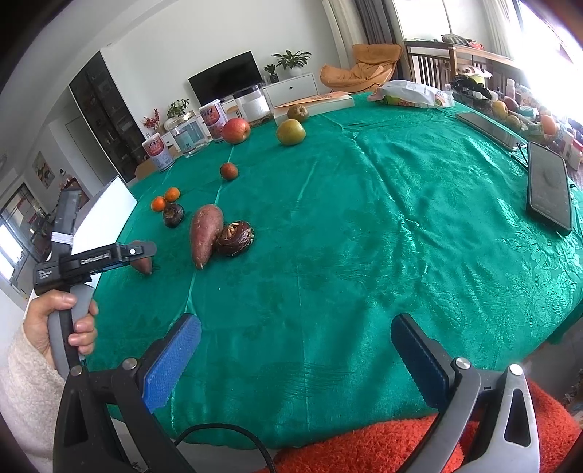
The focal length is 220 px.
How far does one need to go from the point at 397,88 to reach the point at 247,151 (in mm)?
386

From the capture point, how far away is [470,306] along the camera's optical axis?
0.428 feet

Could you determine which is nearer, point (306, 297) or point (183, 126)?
point (306, 297)

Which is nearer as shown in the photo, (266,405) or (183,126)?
(266,405)

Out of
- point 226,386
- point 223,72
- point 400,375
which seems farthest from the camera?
point 223,72

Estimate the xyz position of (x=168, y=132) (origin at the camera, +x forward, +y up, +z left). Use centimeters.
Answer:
(240.5, 160.1, 172.5)

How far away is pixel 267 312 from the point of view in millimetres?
184

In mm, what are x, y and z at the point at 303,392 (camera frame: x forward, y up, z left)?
(134, -99, -6)

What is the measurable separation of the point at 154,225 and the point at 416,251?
421 millimetres

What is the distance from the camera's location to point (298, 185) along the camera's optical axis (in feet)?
0.960

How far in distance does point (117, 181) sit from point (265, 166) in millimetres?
413

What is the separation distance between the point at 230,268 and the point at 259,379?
4.71 inches

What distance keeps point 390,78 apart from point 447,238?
6.953 feet

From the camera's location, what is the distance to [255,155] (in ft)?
1.337

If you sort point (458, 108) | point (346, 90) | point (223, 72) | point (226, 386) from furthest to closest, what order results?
point (223, 72) > point (346, 90) > point (458, 108) > point (226, 386)

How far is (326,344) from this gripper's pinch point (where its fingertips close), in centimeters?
4.6

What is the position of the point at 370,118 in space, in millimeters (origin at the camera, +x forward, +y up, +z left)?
(394, 277, -159)

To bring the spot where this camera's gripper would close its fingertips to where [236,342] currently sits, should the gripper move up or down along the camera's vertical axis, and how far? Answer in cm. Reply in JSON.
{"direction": "down", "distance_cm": 4.1}

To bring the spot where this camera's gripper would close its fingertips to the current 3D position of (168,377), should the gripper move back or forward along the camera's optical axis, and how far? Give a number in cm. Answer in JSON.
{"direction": "back", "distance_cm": 6.0}

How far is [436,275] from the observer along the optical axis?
15.7 cm

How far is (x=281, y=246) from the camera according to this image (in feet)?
0.752

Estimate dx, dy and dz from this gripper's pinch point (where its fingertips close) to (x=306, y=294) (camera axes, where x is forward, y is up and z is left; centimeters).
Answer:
(5.6, -0.1, -0.9)

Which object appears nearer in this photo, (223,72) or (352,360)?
(352,360)

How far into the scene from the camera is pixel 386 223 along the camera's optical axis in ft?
0.679

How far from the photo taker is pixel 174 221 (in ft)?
1.049

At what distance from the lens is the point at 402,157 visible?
0.894 ft

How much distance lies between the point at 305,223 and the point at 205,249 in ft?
0.369
